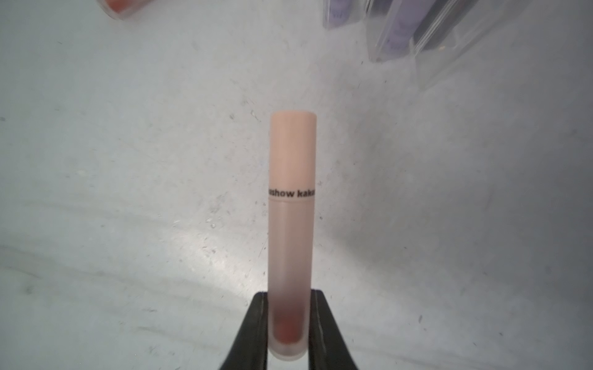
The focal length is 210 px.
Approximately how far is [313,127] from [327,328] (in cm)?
6.6

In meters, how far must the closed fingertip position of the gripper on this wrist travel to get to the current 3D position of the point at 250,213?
0.076

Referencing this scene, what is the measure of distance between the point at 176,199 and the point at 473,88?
224 mm

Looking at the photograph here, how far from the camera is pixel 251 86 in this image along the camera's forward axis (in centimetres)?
15.6

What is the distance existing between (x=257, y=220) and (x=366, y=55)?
0.135 meters

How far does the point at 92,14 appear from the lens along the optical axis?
17.7 cm

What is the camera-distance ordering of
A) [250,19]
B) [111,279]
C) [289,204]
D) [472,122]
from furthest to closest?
1. [111,279]
2. [250,19]
3. [472,122]
4. [289,204]

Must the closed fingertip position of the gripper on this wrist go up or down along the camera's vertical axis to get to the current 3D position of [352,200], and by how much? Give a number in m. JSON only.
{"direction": "up", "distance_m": 0.041}

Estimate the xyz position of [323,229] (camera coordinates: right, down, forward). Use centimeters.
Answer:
(2.6, 3.0, 15.1)

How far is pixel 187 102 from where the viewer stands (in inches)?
6.46

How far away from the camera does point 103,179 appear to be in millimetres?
177

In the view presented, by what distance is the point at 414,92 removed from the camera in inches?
5.51

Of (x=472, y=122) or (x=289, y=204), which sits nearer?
(x=289, y=204)

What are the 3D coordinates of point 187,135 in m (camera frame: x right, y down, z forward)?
(-0.080, -0.037, 0.164)

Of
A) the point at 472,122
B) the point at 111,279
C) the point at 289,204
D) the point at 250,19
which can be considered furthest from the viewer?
the point at 111,279

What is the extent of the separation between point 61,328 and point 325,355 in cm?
26.1

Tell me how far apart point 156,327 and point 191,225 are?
88 millimetres

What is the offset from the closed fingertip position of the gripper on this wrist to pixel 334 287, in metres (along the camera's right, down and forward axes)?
(0.033, 0.018, 0.055)

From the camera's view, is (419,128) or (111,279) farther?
(111,279)

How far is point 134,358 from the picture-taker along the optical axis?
176 mm

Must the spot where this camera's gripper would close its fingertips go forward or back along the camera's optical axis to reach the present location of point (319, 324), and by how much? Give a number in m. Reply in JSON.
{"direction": "back", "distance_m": 0.023}

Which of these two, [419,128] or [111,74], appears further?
[111,74]

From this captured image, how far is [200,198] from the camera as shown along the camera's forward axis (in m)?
0.164

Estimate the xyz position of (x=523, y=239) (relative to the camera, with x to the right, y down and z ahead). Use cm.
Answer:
(15.0, 3.2, 13.2)

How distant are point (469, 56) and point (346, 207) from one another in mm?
121

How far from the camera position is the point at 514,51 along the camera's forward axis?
0.131m

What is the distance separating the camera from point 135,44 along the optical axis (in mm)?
171
